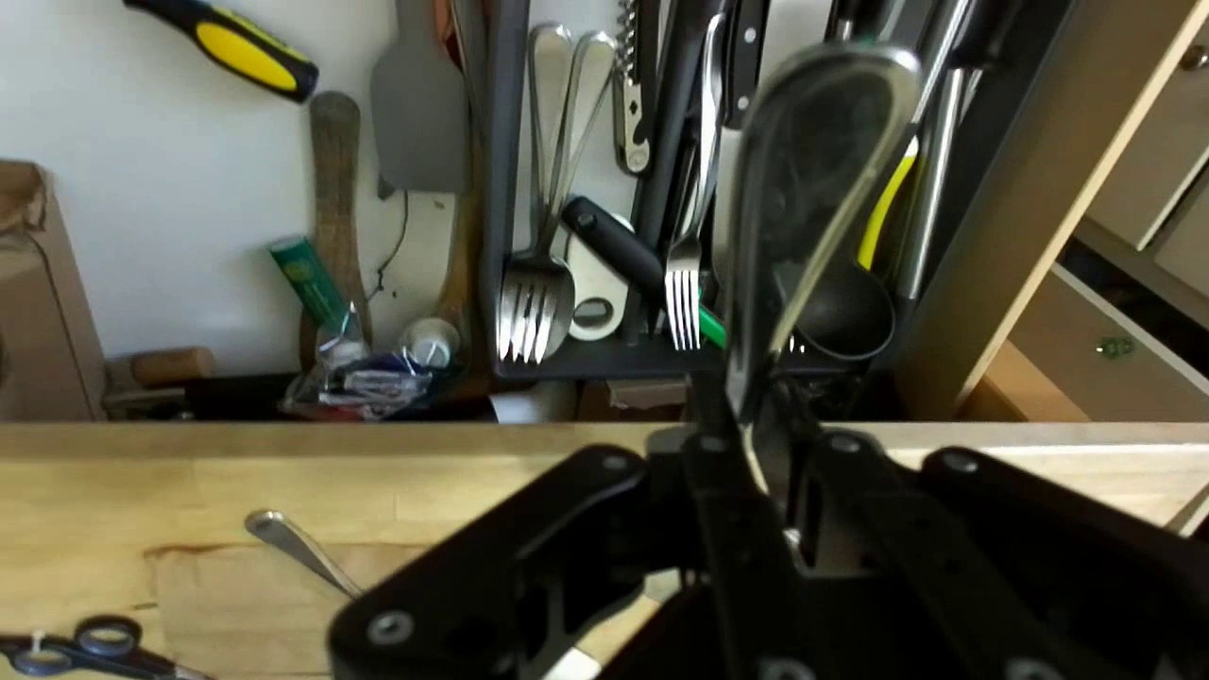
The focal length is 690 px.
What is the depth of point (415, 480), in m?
0.338
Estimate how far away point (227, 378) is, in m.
0.495
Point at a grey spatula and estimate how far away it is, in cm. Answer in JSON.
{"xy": [417, 86], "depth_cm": 39.6}
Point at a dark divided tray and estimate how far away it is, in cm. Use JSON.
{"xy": [606, 360], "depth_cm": 51.0}
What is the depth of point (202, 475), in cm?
31.1
